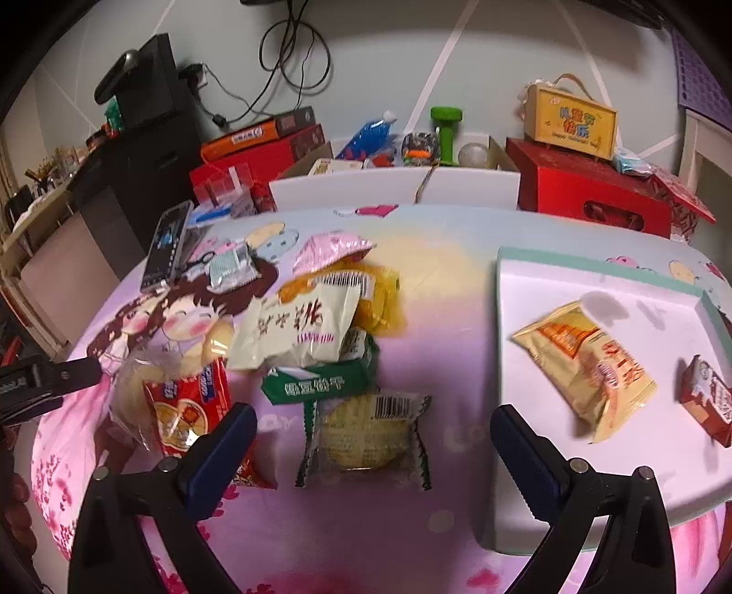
<question>Seen from the camera, which is farther off, the surface at x=410, y=506 or the surface at x=539, y=411?</question>
<answer>the surface at x=539, y=411</answer>
<question>Do you think the surface at x=452, y=352 or the surface at x=293, y=518 is closer to the camera?</question>
<answer>the surface at x=293, y=518</answer>
<question>From where the camera sits, does the surface at x=603, y=243 lie nearer than the surface at x=558, y=275? Write 1 for yes and 0 for no.</question>
<answer>0</answer>
